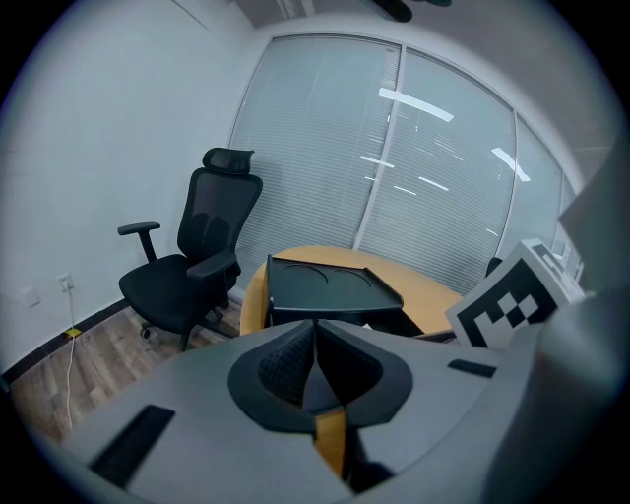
- I'd like the distance from the camera to pixel (400,346). (Unit: cm) Number only.
= 6.1
- what depth is the black office chair @ (196,257) at
(Unit: cm) Number only.
= 79.0
- Kindly provide the distance between pixel (364,197) and the black office chair @ (196,257). (Unit: cm) Number only.
= 109.4
- How much greater is the camera distance to pixel (236,275) than to pixel (199,272)? (Unit: cm) Number only.
= 39.2
- How far is pixel (362,133) to pixel (440,246)? (Unit: cm) Number only.
= 85.3
- What's the distance from my viewpoint to pixel (364,197)? (Unit: cm) Number only.
= 82.5
- Distance of pixel (400,346) relative to pixel (208,242)? (Unit: cm) Number only.
= 97.2
